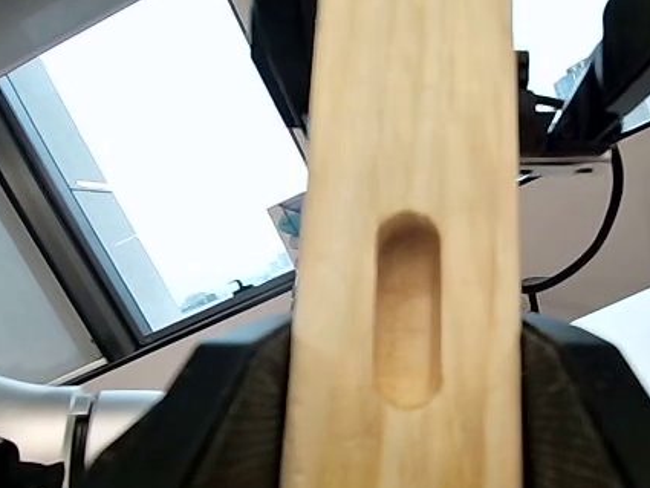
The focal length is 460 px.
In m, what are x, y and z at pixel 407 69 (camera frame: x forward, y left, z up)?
(0.092, -0.016, 0.032)

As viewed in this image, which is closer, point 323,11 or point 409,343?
point 409,343

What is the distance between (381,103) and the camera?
0.090 m

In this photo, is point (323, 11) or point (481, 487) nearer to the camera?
point (481, 487)

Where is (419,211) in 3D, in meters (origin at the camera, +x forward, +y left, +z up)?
(0.081, -0.017, 0.006)

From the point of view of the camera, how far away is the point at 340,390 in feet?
0.239

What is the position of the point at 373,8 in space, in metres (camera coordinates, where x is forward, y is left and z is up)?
(0.098, -0.010, 0.046)

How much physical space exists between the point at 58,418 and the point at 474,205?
0.920 feet

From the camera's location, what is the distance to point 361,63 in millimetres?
94

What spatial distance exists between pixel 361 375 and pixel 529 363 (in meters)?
0.028

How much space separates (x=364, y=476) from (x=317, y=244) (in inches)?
1.55

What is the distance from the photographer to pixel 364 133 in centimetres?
8.8

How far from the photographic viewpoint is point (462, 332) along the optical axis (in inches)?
2.88

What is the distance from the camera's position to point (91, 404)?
0.934 feet

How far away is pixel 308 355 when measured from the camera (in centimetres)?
7.6

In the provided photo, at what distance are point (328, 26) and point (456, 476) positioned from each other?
8.7 cm

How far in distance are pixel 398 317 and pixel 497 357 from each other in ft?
0.059

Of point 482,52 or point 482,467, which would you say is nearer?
point 482,467

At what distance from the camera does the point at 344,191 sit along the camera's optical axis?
85mm

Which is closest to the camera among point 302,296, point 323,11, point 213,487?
point 213,487

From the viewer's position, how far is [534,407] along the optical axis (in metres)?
0.067

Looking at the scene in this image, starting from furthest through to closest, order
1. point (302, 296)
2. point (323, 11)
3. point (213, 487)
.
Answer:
point (323, 11) > point (302, 296) > point (213, 487)
